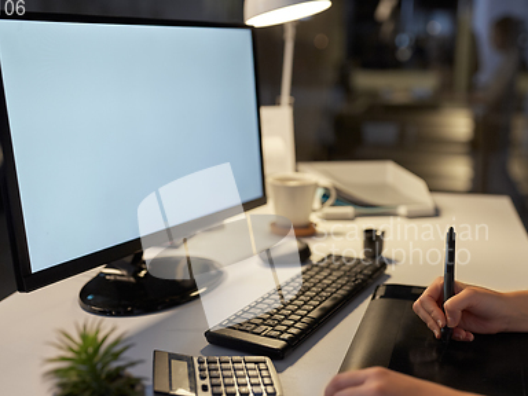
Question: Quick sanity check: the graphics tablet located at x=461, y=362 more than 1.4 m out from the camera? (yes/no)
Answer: no

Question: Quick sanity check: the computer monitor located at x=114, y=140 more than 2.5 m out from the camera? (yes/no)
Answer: no

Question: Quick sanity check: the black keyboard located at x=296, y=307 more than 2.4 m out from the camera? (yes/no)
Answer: no

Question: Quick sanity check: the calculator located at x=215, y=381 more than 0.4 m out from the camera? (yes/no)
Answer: yes

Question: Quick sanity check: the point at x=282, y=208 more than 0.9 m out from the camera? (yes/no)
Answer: yes

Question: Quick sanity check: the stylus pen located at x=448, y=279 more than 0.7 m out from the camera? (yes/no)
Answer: yes

